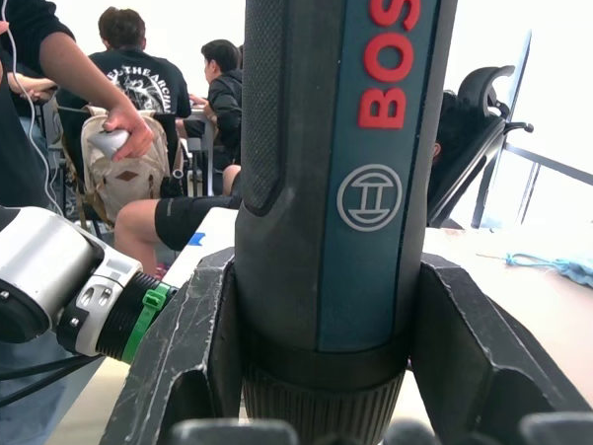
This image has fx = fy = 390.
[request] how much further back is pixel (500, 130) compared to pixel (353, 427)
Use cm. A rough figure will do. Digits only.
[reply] 93
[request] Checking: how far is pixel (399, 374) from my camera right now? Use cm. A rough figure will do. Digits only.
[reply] 8
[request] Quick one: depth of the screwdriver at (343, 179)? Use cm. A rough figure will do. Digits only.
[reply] 6
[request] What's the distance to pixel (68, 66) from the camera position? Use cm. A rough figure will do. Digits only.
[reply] 70
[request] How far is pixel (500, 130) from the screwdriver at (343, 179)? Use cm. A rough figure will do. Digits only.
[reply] 111
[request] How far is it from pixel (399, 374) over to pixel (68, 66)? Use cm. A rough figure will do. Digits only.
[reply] 83
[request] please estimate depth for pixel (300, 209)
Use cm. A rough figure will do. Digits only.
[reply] 6
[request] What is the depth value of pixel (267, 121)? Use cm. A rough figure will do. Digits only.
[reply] 6
